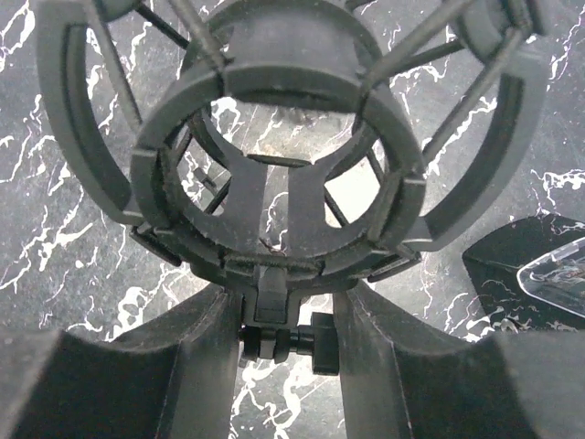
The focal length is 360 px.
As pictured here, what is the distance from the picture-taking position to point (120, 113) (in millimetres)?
313

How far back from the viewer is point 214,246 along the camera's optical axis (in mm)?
96

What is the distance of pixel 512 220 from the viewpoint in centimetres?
32.7

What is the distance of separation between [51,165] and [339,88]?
341 mm

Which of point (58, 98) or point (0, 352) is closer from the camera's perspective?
point (0, 352)

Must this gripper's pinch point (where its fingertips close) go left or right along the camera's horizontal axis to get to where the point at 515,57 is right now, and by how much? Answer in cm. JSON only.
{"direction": "right", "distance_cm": 4.2}

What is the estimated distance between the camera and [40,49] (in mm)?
66

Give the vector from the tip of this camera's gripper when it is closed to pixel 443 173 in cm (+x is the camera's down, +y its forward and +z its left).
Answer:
(-6.5, 17.3, -13.8)

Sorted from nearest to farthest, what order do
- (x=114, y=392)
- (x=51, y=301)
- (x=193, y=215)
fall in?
(x=114, y=392)
(x=193, y=215)
(x=51, y=301)

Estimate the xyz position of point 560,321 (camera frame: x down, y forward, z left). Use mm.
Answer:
(67, 241, -182)

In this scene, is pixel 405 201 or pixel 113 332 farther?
pixel 113 332

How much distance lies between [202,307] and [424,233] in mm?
63

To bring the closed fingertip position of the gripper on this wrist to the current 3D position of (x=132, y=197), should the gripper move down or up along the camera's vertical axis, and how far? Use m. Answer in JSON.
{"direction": "up", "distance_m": 0.026}

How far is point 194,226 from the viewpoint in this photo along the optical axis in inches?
3.62

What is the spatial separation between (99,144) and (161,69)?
10.50 inches

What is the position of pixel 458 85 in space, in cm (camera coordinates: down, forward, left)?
(-12.2, 31.6, -14.7)

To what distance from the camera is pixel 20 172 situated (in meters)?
0.32

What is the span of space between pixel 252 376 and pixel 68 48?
0.249 feet

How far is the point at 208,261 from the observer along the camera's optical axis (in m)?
0.10

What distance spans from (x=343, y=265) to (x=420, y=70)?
0.28m

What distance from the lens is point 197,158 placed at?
318 mm

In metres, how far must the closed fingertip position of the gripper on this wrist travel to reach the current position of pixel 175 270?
0.21

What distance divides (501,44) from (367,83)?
0.03m

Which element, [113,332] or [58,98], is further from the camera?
[113,332]

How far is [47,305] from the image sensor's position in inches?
12.87

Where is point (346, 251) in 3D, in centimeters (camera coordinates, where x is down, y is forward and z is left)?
(0.7, 9.5, -1.4)

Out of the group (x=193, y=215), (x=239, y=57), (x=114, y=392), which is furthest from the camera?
(x=193, y=215)
